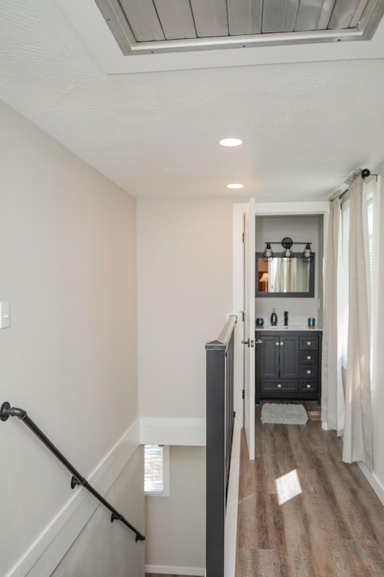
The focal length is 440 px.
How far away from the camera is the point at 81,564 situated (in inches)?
121

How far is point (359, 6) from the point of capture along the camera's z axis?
136cm

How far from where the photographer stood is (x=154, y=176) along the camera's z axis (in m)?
3.72

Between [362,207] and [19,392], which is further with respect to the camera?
[362,207]

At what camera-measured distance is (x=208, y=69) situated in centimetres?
177

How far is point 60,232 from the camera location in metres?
2.83

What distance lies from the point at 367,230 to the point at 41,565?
301cm

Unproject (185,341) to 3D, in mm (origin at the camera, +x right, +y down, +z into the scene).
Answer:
(-67, 578, 4762)

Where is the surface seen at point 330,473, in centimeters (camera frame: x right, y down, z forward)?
(109, 145, 339)

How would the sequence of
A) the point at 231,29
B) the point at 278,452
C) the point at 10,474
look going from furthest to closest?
the point at 278,452, the point at 10,474, the point at 231,29

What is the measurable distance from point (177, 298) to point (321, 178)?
193 centimetres

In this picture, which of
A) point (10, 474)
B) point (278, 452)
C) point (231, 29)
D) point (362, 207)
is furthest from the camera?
point (278, 452)

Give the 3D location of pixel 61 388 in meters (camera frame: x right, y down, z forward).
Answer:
(-0.83, 0.64, 2.82)

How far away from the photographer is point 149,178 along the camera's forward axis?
378 centimetres

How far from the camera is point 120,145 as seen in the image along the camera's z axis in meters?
2.86

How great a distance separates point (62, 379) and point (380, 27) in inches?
97.7

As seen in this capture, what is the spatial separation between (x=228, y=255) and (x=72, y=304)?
209 centimetres

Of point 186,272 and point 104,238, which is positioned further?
point 186,272

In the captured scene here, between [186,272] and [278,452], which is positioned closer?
[278,452]

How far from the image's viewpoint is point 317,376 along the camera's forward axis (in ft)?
16.8

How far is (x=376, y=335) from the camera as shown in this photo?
125 inches

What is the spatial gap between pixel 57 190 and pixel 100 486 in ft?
7.62

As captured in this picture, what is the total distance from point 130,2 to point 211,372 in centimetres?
140
